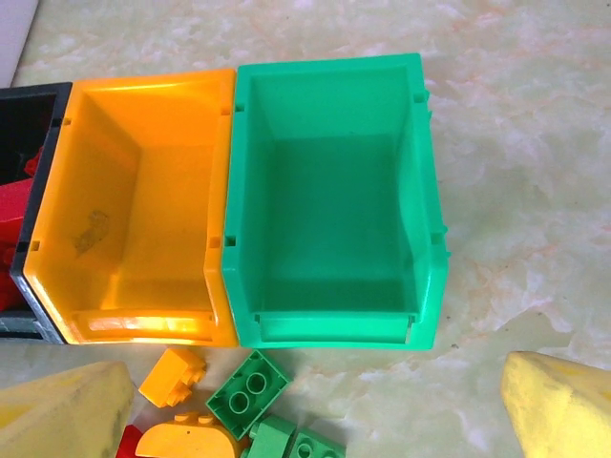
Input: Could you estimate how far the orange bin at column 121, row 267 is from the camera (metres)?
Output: 0.294
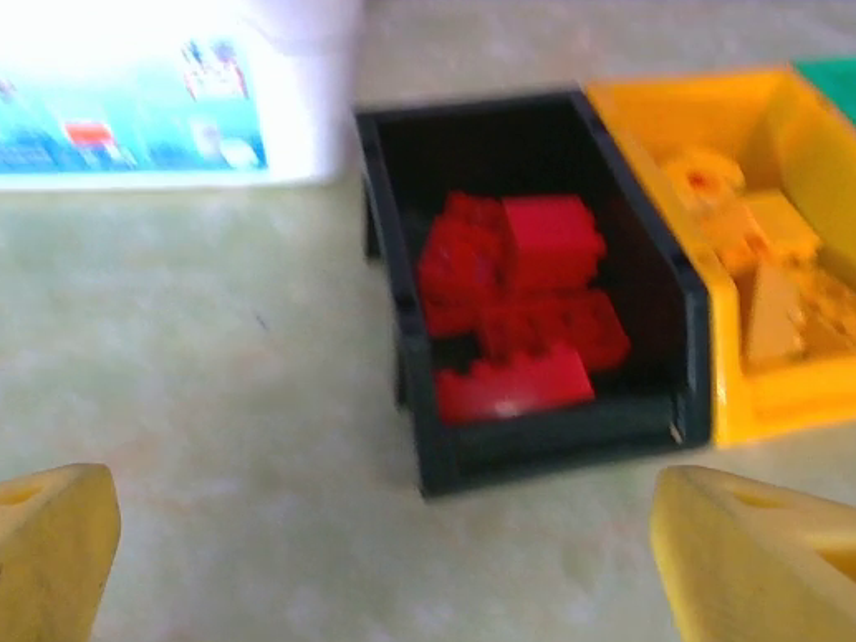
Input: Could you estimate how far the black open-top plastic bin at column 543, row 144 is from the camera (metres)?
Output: 0.337
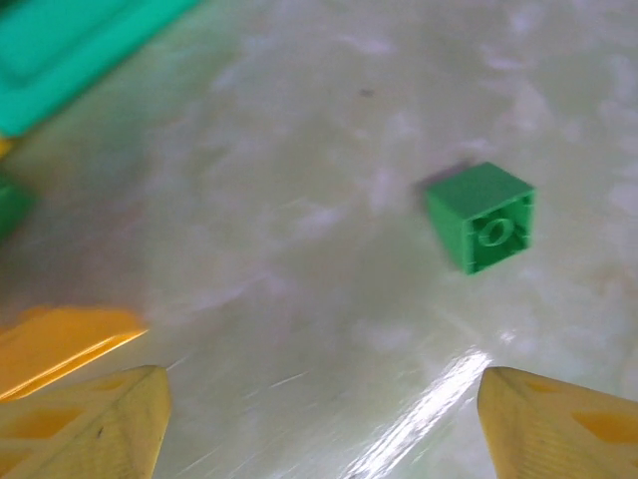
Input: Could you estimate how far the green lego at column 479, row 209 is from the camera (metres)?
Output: 0.150
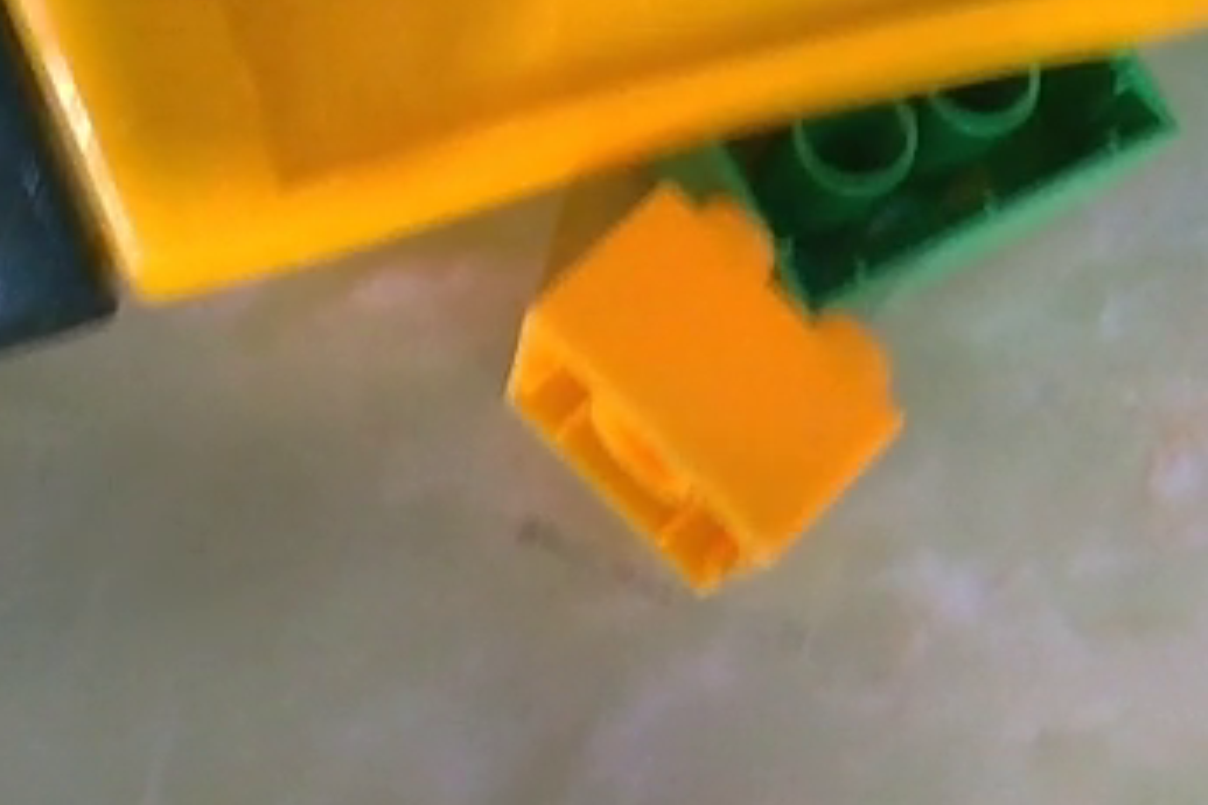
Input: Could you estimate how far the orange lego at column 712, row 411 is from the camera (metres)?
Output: 0.124
